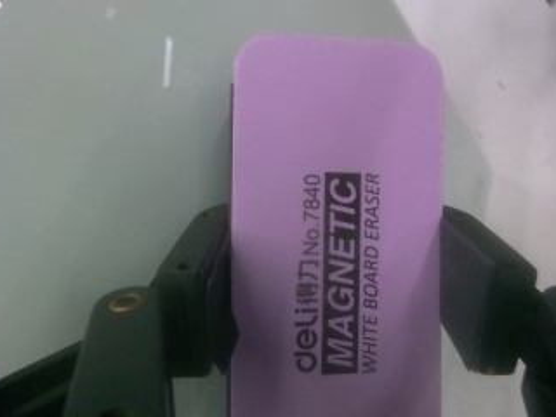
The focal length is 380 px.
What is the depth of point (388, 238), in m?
0.078
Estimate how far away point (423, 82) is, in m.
0.081
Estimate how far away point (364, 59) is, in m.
0.079
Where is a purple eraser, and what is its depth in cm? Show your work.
Location: (337, 127)
Opposite edges: (231, 226), (436, 228)
Span in the image = sqrt((436 - 231)**2 + (228 - 226)**2) = 205 px
Physical span ~ 4.3 cm
Distance = focal length * physical span / span in the image = 380 * 4.3 / 205 = 8.0 cm
